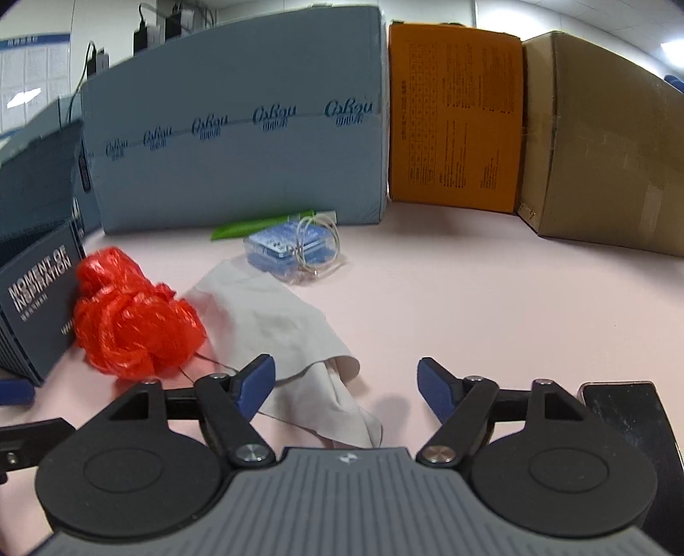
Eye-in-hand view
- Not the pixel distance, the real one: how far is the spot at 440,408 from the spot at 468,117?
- 42.9 centimeters
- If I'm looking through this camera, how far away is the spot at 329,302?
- 24.9 centimeters
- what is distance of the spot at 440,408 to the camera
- 10.3 centimeters
